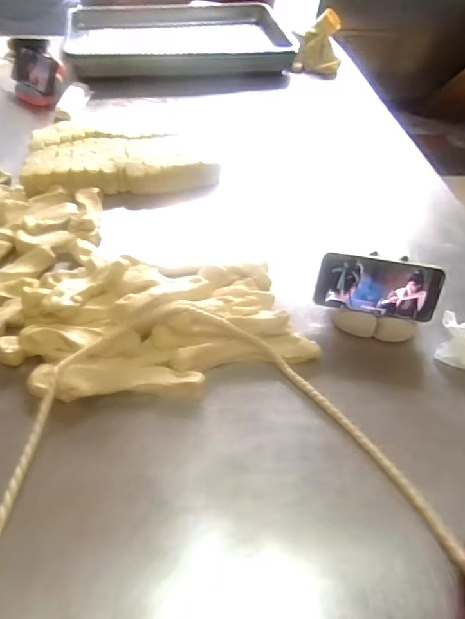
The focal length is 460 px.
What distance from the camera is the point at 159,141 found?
2.921 feet

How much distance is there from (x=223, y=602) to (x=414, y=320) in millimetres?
424

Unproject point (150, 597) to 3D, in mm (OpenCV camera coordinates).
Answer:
(-74, 262, 393)

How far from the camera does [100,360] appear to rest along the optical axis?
21.50 inches

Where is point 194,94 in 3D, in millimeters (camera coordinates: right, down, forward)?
(-106, -555, 1245)

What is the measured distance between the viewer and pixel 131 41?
1.326 m

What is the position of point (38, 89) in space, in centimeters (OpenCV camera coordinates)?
(-44.1, -49.4, 103.8)

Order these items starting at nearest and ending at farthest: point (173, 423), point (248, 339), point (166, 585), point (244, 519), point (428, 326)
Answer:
point (166, 585) < point (244, 519) < point (173, 423) < point (248, 339) < point (428, 326)

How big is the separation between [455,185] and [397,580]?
7.454 ft

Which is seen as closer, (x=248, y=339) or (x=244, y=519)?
(x=244, y=519)

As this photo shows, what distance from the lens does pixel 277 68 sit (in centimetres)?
126.6

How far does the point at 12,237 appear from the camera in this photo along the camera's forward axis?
27.48 inches

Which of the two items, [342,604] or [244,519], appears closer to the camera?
[342,604]

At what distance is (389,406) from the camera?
0.570m

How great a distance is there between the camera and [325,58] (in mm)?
1315

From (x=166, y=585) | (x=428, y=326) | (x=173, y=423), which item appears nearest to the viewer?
(x=166, y=585)

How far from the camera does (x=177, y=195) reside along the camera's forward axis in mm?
858

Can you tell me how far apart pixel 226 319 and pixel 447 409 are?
283mm

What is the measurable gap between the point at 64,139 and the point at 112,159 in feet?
0.379

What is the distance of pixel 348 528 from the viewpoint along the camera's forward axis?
1.499 ft

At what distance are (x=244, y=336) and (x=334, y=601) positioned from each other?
30.5cm

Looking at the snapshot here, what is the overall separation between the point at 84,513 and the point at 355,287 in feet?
1.438

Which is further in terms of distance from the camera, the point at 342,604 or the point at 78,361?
the point at 78,361
